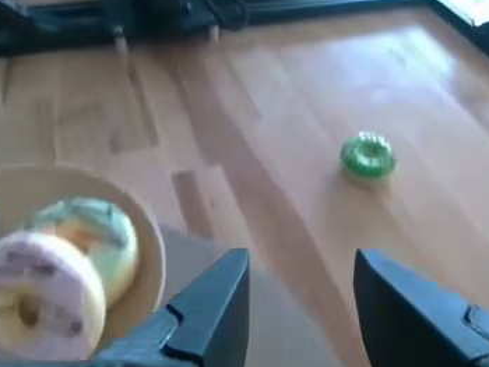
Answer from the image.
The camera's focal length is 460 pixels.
From the camera's view, which side of the pink mini donut at (x=27, y=310) should you push, right or left, to slide it away from the green mini donut at (x=365, y=154)?
[A] left [B] right
B
A tight bounding box around the pink mini donut at (x=27, y=310) must grow to also include the green mini donut at (x=365, y=154). Which side edge has to be pushed outward, the left or right one?
[A] right [B] left
A
Suppose one were moved onto the camera's line of sight to the other, both keeping their distances. Which of the pink mini donut at (x=27, y=310) or the green mini donut at (x=365, y=154) would be blocked?
[A] the green mini donut [B] the pink mini donut
A
Suppose the green mini donut at (x=365, y=154) were placed in the pink mini donut at (x=27, y=310)'s spot. Would it appear smaller in the camera image than it does now?
[A] yes [B] no
B
